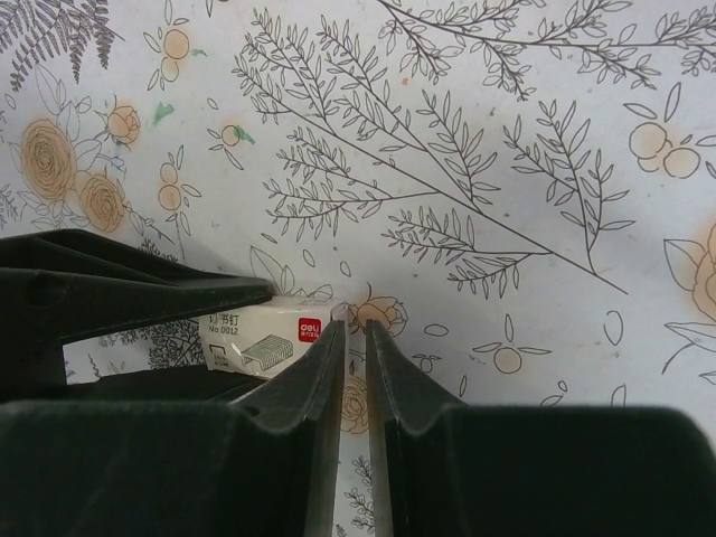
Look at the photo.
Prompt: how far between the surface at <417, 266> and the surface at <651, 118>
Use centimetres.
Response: 7.9

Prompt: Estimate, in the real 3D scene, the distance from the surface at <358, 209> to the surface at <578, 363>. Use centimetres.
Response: 8.8

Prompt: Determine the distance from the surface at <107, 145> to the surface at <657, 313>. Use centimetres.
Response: 22.3

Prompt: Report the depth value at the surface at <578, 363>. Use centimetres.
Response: 13.8

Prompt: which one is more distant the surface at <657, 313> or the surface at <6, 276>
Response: surface at <657, 313>

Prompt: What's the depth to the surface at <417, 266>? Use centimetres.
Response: 15.2

